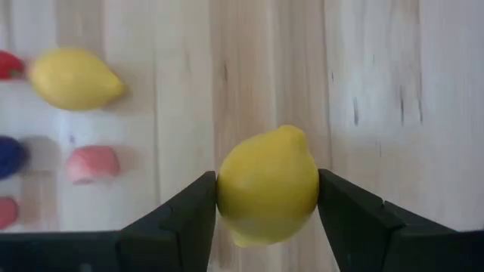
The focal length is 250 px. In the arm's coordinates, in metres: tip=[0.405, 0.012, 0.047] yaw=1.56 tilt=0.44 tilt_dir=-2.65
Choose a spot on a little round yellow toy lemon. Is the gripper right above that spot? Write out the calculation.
Little round yellow toy lemon: at (266, 185)
Where the gripper would land: (267, 179)
Gap right in the image ≈ 0.002 m
Gap up in the image ≈ 0.001 m
Image right, in the arm's axes = (cos(yaw), sin(yaw)) = (cos(1.56), sin(1.56)) = (0.011, 1.000)
Image up, in the arm's axes = (-sin(yaw), cos(yaw)) = (-1.000, 0.011)
Move = gap right × image right + gap up × image up = 0.002 × (0.011, 1.000) + 0.001 × (-1.000, 0.011) = (-0.001, 0.002) m
New position = tip + move = (0.405, 0.012) + (-0.001, 0.002) = (0.404, 0.014) m
Distance to move = √((-0.001)² + 0.002²) = 0.002 m
Lined up (within 0.02 m)? 0.002 < 0.02, so yes
